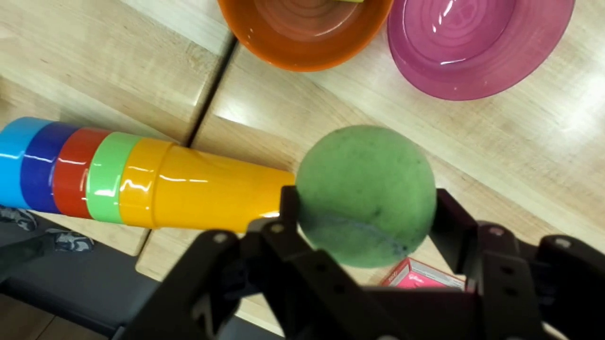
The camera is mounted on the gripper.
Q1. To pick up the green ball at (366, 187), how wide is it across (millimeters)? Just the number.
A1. 55

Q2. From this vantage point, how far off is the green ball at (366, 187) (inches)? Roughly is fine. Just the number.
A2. 5

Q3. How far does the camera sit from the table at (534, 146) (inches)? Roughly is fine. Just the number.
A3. 13

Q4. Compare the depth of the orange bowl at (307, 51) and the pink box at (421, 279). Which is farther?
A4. pink box

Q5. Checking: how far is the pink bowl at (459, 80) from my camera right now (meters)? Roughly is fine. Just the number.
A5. 0.28

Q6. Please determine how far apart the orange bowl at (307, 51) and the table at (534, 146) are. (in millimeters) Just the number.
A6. 234

